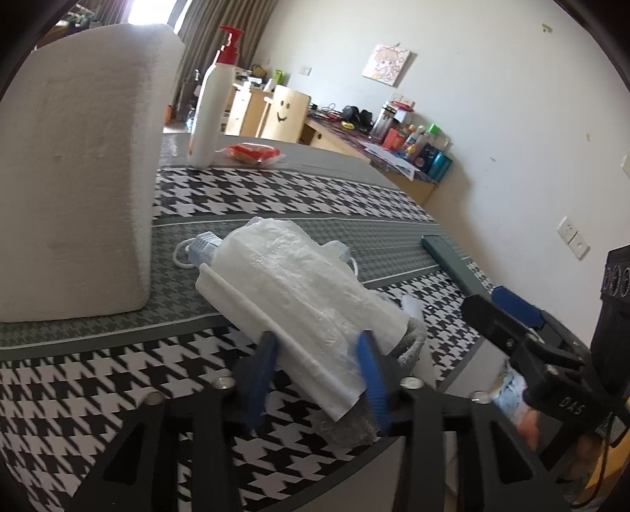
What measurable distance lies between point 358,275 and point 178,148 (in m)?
0.326

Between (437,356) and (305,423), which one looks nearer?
(305,423)

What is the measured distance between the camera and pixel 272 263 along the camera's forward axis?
12.9 cm

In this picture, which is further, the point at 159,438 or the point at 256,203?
the point at 256,203

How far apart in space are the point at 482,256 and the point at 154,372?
1217mm

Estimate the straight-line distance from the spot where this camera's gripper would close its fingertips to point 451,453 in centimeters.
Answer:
15.1

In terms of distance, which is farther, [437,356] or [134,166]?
[437,356]

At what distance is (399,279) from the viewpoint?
27.0cm

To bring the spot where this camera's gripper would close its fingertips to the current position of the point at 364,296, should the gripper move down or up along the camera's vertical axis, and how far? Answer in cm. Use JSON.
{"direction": "up", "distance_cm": 2.3}

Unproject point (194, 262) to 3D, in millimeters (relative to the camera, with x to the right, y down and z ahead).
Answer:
(-82, -8, 149)

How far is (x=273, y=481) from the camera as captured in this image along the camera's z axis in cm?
9.3

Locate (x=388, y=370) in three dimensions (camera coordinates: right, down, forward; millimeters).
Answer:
(27, 36, 84)

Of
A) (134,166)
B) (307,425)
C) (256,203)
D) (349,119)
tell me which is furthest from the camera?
(349,119)

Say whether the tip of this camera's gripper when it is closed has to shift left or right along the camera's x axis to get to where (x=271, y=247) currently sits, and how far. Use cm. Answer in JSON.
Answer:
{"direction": "left", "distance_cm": 2.6}

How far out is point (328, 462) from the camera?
11.1 centimetres

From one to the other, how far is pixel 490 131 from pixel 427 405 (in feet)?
4.135

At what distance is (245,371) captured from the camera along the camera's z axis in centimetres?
8.1

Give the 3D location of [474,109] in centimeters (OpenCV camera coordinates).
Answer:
(76.2, -79.8, 78.3)

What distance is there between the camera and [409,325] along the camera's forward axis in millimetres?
126

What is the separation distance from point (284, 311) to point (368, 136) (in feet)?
4.197

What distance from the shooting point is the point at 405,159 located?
1.014 m

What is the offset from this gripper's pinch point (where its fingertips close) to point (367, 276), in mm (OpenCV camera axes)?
(53, -33, 117)

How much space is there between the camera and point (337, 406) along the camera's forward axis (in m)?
0.101

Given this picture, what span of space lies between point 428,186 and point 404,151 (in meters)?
0.213

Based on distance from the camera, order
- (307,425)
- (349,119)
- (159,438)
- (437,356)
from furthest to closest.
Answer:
1. (349,119)
2. (437,356)
3. (307,425)
4. (159,438)

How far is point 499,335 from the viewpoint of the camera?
97 millimetres

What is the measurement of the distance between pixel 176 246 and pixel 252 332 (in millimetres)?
113
